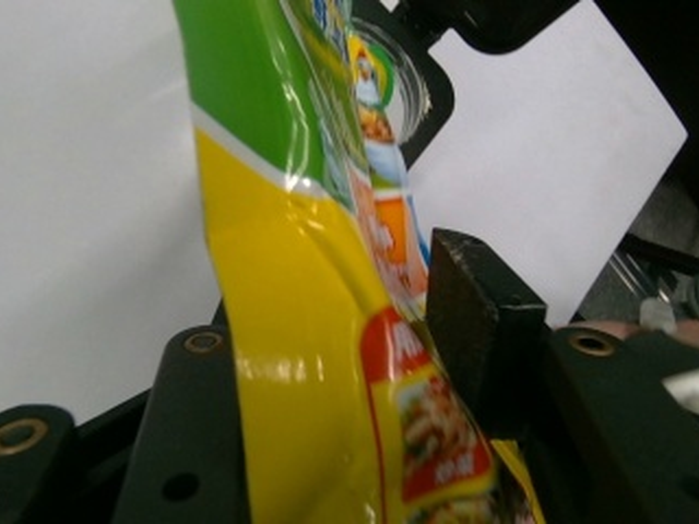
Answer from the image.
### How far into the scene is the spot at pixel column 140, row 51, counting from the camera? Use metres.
About 0.231 metres.

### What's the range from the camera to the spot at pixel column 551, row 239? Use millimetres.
The spot at pixel column 551, row 239 sits about 330 millimetres away.

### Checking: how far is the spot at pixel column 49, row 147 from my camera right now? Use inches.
8.1 inches, roughly.

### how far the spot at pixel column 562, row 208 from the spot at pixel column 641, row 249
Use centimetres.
Close to 119.6 centimetres.

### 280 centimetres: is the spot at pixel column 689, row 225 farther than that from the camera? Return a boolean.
false

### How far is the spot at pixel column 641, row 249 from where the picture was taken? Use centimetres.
Maybe 134.5 centimetres.

